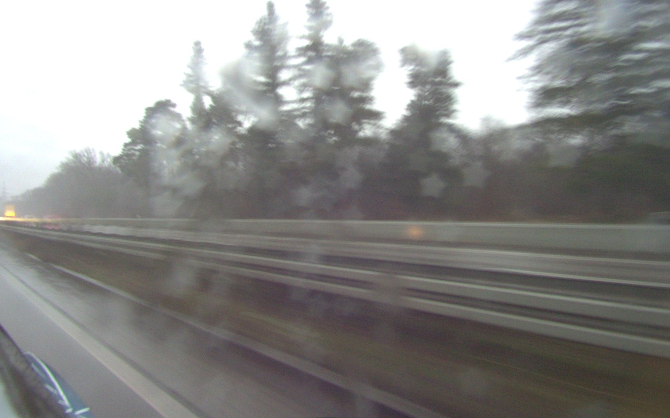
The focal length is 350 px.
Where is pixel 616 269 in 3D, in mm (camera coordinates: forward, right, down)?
(2856, 2354, 489)

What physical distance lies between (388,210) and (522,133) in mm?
27701

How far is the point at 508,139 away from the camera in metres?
27.6

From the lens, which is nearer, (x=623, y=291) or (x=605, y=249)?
(x=605, y=249)

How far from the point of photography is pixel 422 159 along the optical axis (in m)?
30.0

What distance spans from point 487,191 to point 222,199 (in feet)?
120

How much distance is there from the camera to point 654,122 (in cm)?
2121

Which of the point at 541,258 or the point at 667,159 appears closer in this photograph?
the point at 541,258

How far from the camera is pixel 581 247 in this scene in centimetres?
261

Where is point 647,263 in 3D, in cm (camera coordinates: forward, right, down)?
(257, 234, 40)

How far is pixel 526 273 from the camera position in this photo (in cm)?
346

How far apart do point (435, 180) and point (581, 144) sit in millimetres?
11457

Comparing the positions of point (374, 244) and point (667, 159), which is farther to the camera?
point (667, 159)

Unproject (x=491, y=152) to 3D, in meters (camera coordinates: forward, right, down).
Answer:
(30.73, 14.25, -4.74)

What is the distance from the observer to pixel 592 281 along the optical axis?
308 cm

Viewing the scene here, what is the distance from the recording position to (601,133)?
24898mm

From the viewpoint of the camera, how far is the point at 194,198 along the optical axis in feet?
189

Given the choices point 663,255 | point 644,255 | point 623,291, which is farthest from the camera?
point 623,291

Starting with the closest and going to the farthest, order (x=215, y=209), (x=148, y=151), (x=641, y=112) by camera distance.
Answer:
(x=641, y=112), (x=215, y=209), (x=148, y=151)

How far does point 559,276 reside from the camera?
10.4ft

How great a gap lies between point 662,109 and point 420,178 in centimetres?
1616

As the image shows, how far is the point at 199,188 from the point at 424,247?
58725 mm

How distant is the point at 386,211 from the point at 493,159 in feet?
99.9
